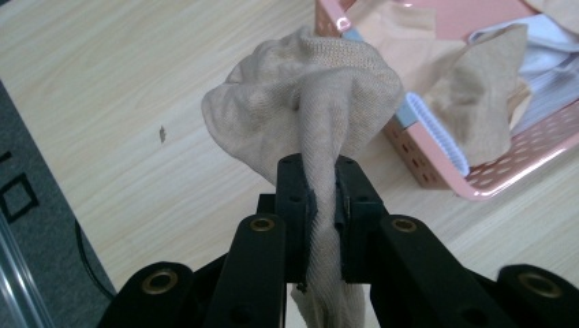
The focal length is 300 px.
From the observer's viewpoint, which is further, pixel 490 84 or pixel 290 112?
pixel 490 84

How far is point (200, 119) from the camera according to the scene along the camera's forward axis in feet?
0.94

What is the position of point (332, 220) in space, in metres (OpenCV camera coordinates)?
(0.012, 0.016, 0.085)

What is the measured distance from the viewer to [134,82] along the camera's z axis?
0.29 m

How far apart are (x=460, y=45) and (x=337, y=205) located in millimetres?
268

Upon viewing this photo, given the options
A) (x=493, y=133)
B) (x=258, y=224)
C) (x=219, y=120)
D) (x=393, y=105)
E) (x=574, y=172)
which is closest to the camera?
(x=258, y=224)

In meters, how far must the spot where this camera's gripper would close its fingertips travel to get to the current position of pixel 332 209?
0.03

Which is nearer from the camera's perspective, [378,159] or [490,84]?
[490,84]

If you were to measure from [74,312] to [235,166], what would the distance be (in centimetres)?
105.8

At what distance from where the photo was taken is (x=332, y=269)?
82 mm

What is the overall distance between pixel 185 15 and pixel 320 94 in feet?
0.87

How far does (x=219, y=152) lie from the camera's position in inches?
11.10

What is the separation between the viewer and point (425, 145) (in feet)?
0.64

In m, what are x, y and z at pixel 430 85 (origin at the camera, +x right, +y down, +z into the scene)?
(0.131, -0.073, 0.273)

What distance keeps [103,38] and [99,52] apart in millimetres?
15

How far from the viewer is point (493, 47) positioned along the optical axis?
235 millimetres

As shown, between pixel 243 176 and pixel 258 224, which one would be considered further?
pixel 243 176

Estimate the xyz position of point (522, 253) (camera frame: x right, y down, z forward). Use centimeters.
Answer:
(20.6, 7.9, 26.0)

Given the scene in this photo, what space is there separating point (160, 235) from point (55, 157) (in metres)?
0.13

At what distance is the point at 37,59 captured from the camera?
0.30 metres

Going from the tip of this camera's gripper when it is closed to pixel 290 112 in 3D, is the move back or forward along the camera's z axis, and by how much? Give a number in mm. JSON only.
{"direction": "forward", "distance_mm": 22}

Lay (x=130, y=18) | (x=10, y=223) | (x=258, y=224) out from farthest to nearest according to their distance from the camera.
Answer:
(x=10, y=223)
(x=130, y=18)
(x=258, y=224)

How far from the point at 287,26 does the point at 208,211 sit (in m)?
0.20

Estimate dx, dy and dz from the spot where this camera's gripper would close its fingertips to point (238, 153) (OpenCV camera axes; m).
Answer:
(-0.037, -0.013, 0.043)

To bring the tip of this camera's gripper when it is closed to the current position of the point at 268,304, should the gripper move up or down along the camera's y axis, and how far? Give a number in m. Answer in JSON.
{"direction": "down", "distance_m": 0.016}

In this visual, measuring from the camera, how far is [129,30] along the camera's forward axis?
0.992 ft

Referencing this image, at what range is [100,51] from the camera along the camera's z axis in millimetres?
300
